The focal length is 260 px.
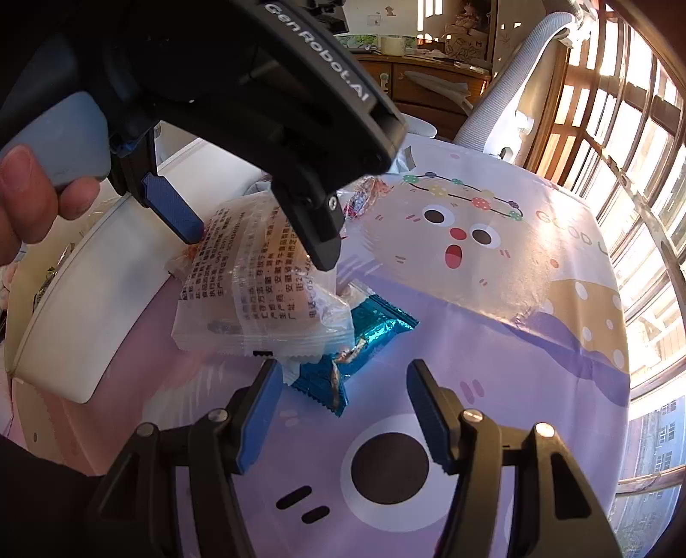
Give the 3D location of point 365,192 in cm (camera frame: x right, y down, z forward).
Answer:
(1.7, -8.2, 19.6)

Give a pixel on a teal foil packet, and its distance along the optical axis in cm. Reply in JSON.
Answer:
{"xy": [365, 339], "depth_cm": 13.0}

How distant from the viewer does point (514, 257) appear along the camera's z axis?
0.604ft

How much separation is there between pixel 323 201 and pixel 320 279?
57mm

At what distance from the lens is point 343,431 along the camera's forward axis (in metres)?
0.126

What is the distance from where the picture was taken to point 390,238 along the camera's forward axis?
0.201m

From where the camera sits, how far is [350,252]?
0.194m

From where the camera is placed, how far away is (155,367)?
14.8cm

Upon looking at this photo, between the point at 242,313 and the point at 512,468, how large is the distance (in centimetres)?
17.1

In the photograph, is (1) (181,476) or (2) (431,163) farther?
(2) (431,163)

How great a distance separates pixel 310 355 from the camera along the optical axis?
0.397ft

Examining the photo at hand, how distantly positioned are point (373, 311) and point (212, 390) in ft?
0.359

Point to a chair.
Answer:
(515, 86)

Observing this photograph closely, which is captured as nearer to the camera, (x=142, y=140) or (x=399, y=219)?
(x=142, y=140)

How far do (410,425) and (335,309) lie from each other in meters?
0.074

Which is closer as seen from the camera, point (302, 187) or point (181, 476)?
point (302, 187)

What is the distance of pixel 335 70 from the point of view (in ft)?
0.133

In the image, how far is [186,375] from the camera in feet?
0.476

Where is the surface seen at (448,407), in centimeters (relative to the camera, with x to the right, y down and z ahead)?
(3.6, 3.8, 8.0)

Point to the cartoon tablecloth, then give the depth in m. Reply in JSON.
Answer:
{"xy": [472, 301], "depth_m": 0.164}
